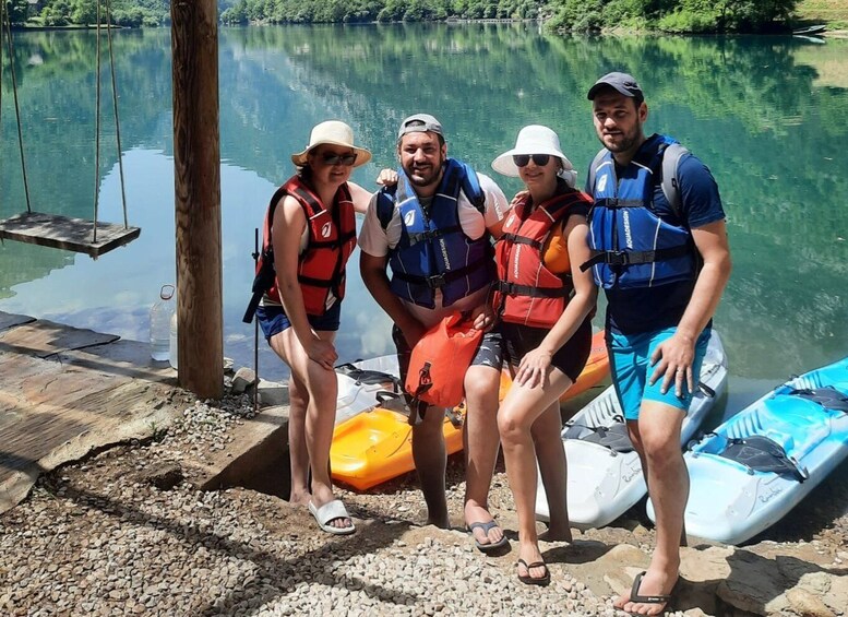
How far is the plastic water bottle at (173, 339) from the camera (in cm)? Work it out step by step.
Endpoints: (174, 310), (173, 368)
Physical size ≈ 36.6 cm
Size in the image = √((174 - 173)² + (368 - 310)²) = 58 px
Focal length ≈ 890 px
Distance from the camera = focal length × physical size / size in the image = 890 × 36.6 / 58 = 561.6 cm
